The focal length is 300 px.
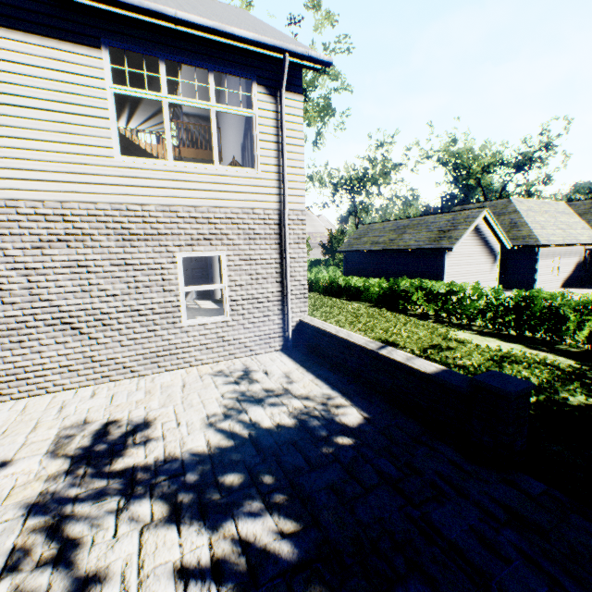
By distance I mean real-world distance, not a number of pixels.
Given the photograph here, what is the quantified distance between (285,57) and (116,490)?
8131 millimetres

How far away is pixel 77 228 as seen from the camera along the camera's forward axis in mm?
5453

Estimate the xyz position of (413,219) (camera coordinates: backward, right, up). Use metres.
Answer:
(-21.86, 8.71, 5.64)

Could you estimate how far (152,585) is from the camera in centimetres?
229

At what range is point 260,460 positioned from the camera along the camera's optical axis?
363 cm

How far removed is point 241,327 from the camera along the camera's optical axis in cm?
709

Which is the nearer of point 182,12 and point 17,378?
point 17,378

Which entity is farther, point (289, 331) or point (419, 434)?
point (289, 331)

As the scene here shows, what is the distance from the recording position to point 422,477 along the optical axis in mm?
3273

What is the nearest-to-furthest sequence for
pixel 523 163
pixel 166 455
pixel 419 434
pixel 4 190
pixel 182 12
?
1. pixel 166 455
2. pixel 419 434
3. pixel 4 190
4. pixel 182 12
5. pixel 523 163

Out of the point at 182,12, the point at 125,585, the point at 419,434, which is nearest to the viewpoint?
the point at 125,585

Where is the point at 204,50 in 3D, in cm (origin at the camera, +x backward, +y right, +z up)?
(-602, -185, 500)

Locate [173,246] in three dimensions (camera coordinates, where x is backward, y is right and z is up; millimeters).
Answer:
(-6207, -2570, 1038)

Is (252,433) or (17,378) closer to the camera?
(252,433)

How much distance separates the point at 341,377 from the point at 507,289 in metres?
24.0

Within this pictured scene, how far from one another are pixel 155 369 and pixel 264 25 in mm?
10076

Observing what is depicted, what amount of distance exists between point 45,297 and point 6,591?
4.47 meters

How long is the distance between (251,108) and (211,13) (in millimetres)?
2710

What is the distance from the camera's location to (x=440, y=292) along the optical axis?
45.8ft

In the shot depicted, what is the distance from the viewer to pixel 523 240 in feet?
73.7

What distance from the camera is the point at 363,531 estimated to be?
105 inches

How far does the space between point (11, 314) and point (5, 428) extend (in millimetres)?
1933

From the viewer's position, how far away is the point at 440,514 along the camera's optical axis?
9.23 feet
